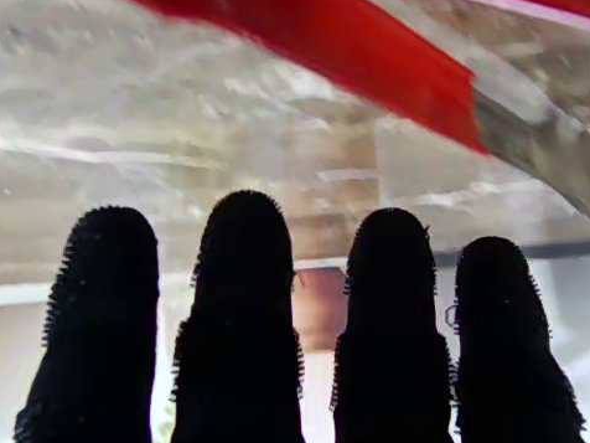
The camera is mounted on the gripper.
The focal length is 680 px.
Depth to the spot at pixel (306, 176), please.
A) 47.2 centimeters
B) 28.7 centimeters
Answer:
B) 28.7 centimeters
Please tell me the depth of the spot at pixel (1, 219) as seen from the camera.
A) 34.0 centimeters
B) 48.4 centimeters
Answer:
A) 34.0 centimeters
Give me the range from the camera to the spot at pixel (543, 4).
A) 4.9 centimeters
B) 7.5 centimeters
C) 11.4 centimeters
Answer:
C) 11.4 centimeters
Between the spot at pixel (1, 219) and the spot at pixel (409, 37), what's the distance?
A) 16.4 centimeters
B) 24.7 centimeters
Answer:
B) 24.7 centimeters
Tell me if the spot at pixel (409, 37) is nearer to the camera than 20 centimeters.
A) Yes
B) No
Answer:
A) Yes
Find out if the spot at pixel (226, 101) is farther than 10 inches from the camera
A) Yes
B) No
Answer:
B) No
